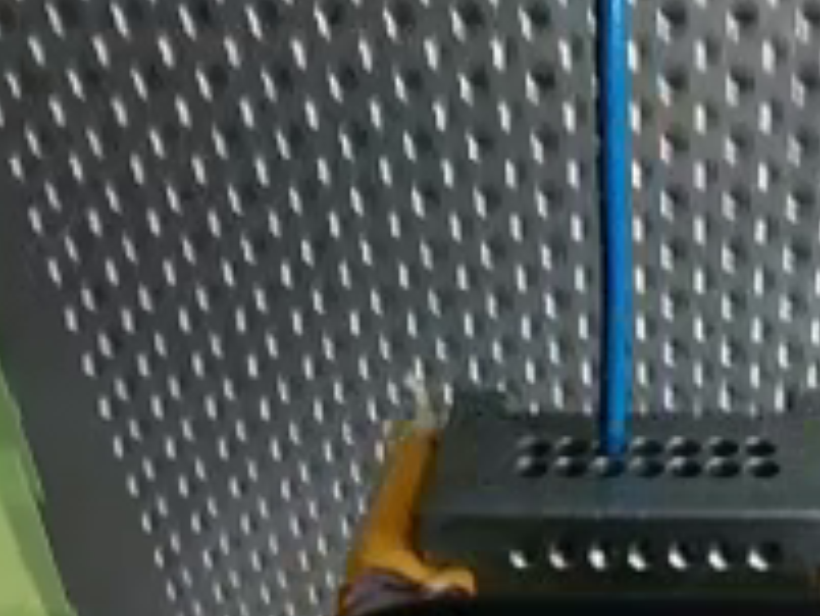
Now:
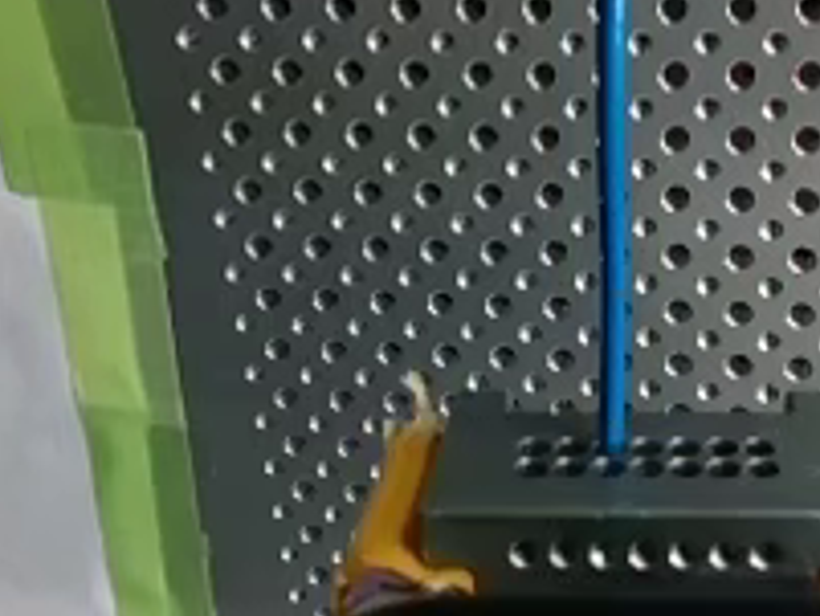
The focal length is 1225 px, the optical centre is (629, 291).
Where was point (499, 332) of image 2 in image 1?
[270, 55]
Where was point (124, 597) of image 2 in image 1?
out of view
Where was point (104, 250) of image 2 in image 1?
out of view
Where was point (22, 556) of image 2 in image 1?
out of view
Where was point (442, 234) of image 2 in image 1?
out of view
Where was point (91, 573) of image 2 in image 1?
out of view
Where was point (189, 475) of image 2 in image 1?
out of view
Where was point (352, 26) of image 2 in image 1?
out of view
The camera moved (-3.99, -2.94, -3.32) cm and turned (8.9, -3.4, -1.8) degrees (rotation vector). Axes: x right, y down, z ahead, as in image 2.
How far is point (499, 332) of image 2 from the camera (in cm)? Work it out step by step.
In image 1: (270, 55)
Lens distortion: small
Corrected for the turn = (270, 55) rotated by (-8.9, 3.4, 1.8) degrees = (358, 241)
Disparity in x = 358 - 499 = -141 px
Pixels from centre = 358 - 629 = -271 px
Depth = (focal length * move right - pixels from centre * move ahead) / disparity = (1225 * (-3.99) - (-271) * (-3.32)) / (-141) = (-4887.75 - 899.72) / (-141) = -5787.47 / (-141) = 41.0 cm
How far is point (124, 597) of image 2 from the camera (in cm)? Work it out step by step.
In image 1: out of view, so can't triangulate
Depth by eye ~ 49.3 cm
